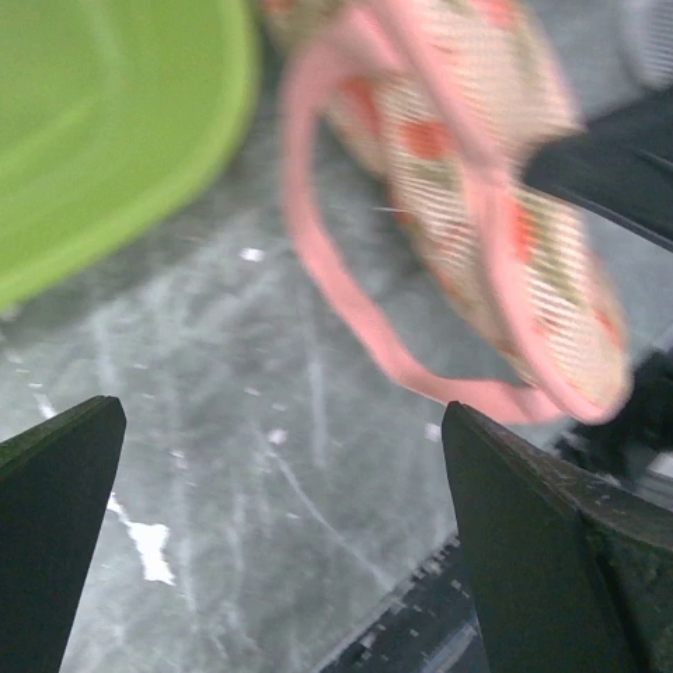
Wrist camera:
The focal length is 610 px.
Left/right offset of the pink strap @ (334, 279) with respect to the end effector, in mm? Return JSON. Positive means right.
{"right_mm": 20}
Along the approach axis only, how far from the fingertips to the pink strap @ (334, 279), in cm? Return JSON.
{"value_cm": 14.7}
